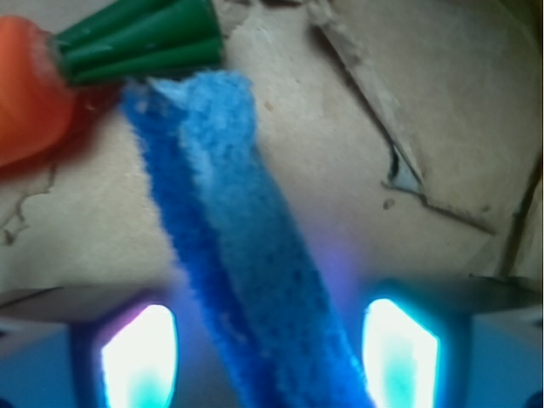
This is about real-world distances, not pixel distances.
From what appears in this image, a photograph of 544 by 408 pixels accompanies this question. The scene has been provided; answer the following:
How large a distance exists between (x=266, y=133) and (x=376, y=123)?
1.33 inches

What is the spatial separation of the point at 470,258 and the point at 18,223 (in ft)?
0.464

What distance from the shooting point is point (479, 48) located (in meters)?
0.083

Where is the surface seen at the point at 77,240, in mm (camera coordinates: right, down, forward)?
(-54, 10, 81)

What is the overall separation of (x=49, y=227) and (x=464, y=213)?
0.422 feet

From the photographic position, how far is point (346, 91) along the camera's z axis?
0.084 meters

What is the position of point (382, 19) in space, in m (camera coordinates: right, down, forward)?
(0.038, -0.058, 0.082)

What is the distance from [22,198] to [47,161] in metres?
0.014

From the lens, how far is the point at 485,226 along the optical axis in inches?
3.37

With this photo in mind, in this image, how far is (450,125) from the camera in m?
0.085

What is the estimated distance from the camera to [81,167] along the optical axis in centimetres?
8.1

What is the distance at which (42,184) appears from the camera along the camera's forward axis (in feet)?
0.262

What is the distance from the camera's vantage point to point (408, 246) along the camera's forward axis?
0.085 metres

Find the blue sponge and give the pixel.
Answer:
(222, 220)

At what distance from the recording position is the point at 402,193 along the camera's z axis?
0.085 meters
